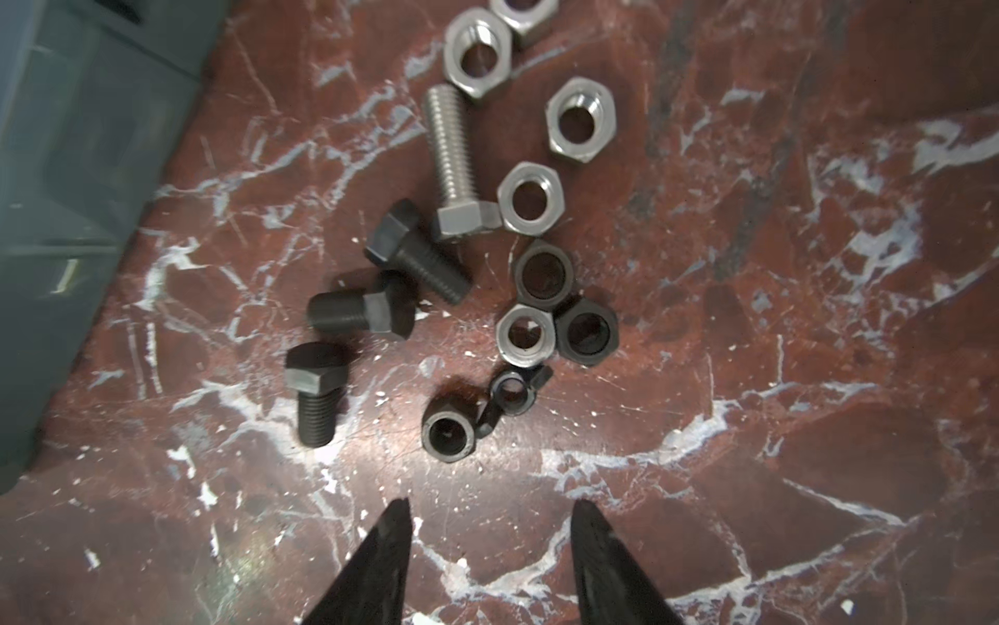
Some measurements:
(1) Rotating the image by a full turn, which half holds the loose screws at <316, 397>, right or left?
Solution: left
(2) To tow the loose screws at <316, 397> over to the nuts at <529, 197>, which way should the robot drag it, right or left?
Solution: right
